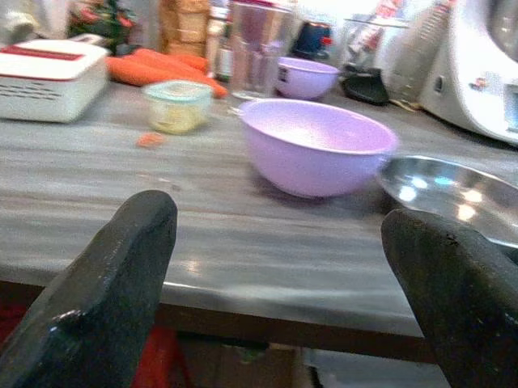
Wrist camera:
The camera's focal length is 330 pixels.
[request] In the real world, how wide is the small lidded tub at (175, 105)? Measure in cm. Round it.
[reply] About 8 centimetres
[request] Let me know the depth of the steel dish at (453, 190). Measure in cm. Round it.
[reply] About 33 centimetres
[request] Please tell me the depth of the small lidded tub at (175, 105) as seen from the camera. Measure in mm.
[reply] About 369 millimetres
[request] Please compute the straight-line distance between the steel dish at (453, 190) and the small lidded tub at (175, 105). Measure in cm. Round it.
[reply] About 31 centimetres
